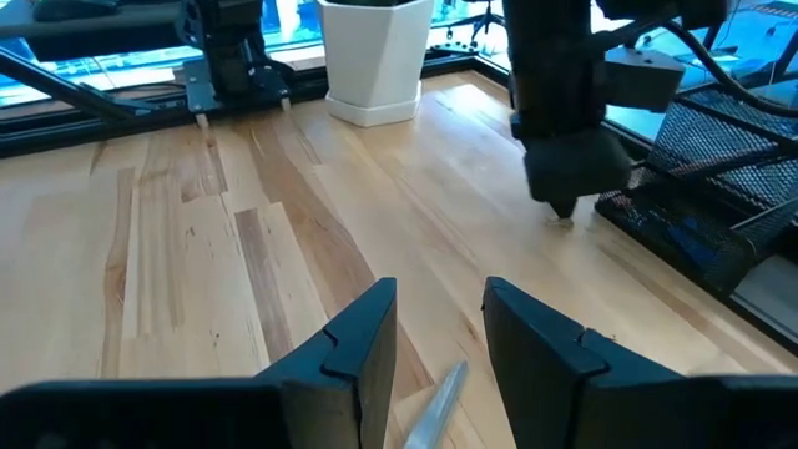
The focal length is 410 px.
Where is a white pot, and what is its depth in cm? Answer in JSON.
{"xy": [373, 56], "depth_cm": 45.1}
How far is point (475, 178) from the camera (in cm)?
41.8
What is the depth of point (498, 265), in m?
0.323
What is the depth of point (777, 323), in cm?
27.4
